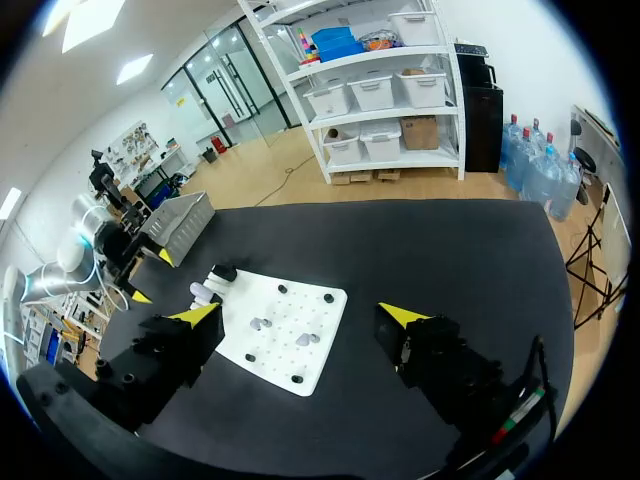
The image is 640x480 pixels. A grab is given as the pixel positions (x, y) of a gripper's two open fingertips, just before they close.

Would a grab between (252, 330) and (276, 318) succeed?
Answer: Yes

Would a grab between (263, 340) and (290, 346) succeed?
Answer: No

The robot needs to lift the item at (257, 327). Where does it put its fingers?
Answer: [[260, 343], [266, 312]]

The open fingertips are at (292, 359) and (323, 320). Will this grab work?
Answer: Yes

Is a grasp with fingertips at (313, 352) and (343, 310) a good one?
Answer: No

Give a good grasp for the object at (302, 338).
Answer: [[298, 355], [319, 325]]

